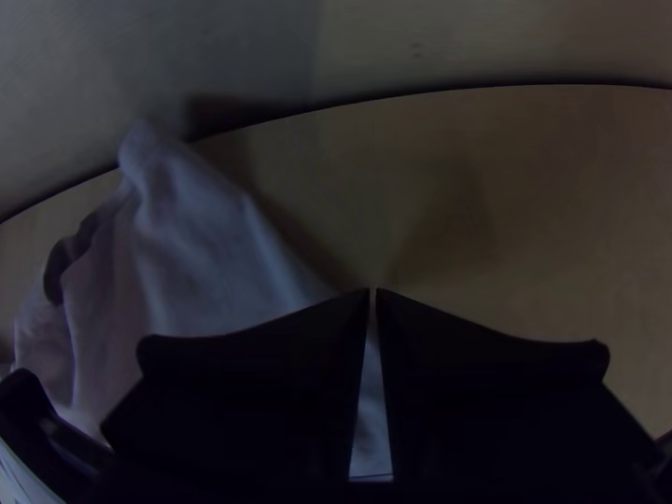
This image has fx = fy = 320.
Where along the depth axis is the point at column 302, row 273, counting from the camera (millimeters)? Answer in a sentence.
Answer: The camera is 128 mm from the point at column 302, row 273.
How far into the scene is the point at column 597, row 28, counting from the camera (millimeters)? Tell me briefly.
Answer: Depth: 96 mm.
Estimate depth: the point at column 255, row 91. Report lengths in millimeters. Tell me briefly.
Answer: Close to 143 mm.
how far between the point at column 597, row 28 and the point at column 407, row 229
Report lengths in millimeters. Tell me briefly.
Answer: roughly 158 mm
